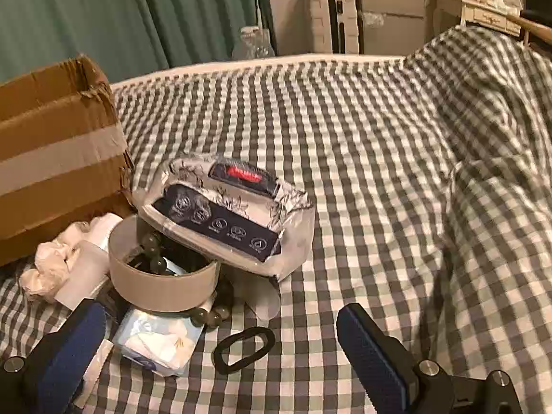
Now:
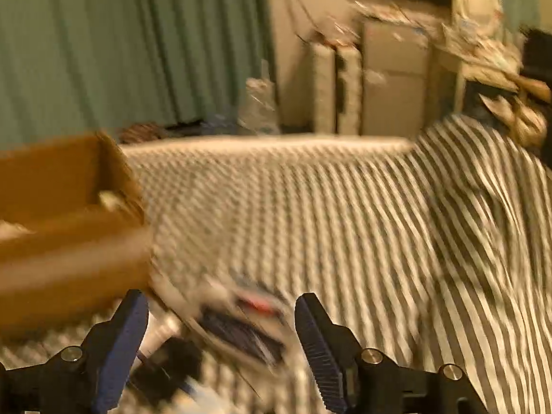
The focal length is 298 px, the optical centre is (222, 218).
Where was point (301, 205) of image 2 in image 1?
[299, 112]
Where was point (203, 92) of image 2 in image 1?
[197, 46]
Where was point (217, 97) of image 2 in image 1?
[213, 49]
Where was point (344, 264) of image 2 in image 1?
[351, 164]
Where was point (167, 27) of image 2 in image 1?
out of view
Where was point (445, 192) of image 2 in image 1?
[457, 93]
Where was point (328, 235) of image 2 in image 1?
[331, 137]
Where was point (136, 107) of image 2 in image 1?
[130, 65]
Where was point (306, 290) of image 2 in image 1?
[309, 191]
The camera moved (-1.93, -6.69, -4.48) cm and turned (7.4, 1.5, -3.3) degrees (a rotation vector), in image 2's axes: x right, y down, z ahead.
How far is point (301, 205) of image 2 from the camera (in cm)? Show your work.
In image 1: (299, 112)
Lens distortion: too large to triangulate
Estimated depth ≈ 41.6 cm
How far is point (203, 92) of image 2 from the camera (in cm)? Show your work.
In image 1: (197, 46)
Lens distortion: too large to triangulate
Estimated depth ≈ 208.7 cm
